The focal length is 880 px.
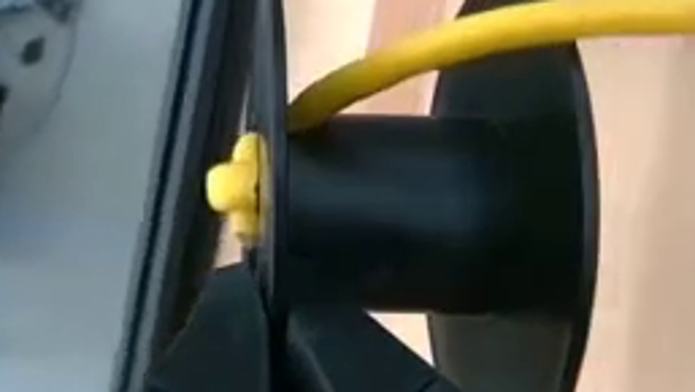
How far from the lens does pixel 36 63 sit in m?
2.144

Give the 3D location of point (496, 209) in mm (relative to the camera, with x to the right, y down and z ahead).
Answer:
(19, 2, 120)

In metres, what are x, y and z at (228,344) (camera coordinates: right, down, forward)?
(-0.011, 0.013, 0.080)

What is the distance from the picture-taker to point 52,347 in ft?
6.157

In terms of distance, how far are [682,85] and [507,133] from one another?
86 millimetres

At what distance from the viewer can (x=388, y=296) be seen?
122 millimetres

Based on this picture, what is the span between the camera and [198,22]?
29.3 cm

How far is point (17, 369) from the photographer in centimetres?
198.0

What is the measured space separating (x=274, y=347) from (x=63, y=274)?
1.923 m

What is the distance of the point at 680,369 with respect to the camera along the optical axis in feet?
0.611

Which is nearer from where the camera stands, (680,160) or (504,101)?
(504,101)

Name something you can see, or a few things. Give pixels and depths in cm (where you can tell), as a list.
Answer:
- small black reel (458, 212): 11.9 cm
- yellow cord (593, 12)

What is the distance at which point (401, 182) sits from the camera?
0.119 meters

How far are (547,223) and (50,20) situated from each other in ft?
7.257

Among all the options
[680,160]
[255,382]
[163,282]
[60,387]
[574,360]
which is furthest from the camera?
[60,387]

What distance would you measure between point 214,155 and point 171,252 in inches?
1.41

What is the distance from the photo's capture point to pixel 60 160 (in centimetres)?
198.8

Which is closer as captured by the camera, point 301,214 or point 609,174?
point 301,214
